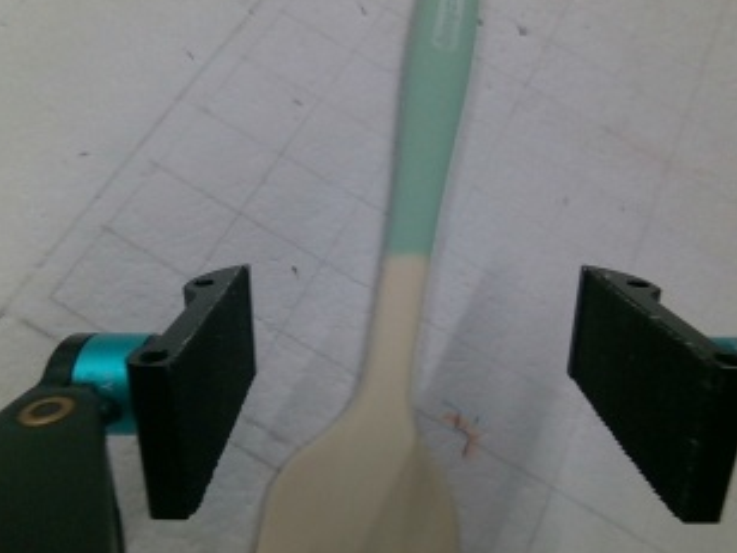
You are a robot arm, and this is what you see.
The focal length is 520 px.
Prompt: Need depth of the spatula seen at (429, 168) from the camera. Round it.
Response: It's about 5 in away.

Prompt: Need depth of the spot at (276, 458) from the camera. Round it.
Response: It's about 4 in away.

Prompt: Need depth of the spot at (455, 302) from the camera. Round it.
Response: It's about 5 in away.

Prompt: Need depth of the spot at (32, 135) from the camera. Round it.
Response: It's about 5 in away.

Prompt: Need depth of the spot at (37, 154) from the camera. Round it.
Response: It's about 5 in away.

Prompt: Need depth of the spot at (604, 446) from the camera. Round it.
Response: It's about 5 in away.

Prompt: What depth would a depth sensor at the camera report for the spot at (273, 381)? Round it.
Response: It's about 5 in away.

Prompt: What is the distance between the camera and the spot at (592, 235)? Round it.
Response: Maybe 6 in.

